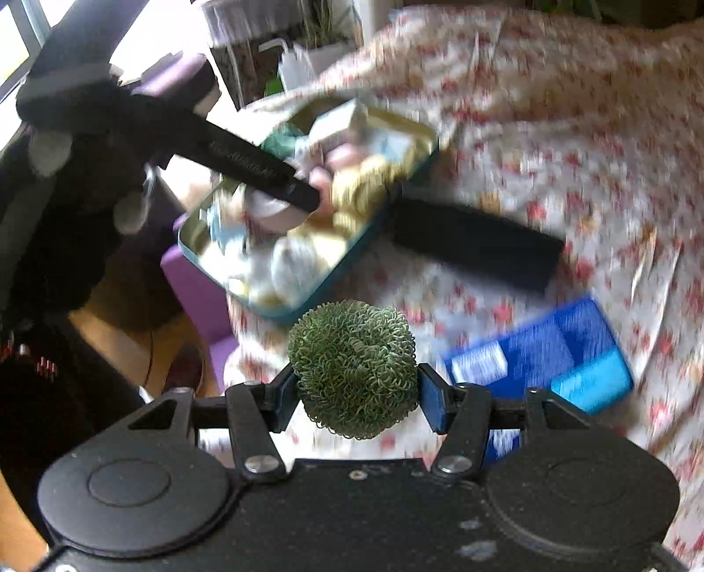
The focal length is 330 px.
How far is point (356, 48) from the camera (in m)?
0.603
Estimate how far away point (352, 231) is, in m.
0.325
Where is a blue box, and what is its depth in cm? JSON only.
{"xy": [568, 352], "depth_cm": 22.2}
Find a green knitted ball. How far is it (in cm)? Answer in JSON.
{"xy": [350, 352], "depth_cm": 11.7}
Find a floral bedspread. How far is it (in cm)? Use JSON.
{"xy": [570, 126], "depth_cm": 35.2}
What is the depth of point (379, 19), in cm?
46.9
